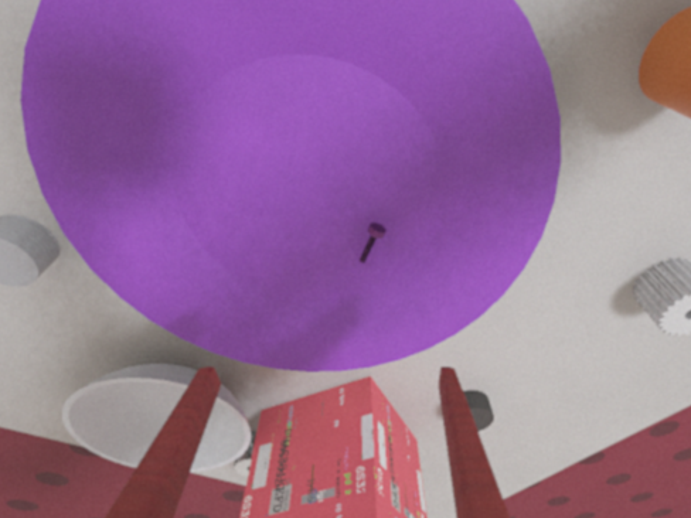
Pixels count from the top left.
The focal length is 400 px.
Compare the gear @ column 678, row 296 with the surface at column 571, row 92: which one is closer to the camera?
Looks like the surface at column 571, row 92.

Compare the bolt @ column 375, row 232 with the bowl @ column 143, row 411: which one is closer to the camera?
Looks like the bolt.

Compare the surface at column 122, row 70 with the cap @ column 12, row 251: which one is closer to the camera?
Looks like the surface at column 122, row 70.

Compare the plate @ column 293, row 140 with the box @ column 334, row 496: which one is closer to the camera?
Looks like the plate.

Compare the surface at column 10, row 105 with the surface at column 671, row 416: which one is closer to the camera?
Looks like the surface at column 10, row 105.

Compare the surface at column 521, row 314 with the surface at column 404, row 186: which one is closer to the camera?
Looks like the surface at column 404, row 186.

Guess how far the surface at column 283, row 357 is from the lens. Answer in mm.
It's about 202 millimetres away.

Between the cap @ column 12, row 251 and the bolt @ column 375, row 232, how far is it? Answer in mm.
About 138 millimetres apart.

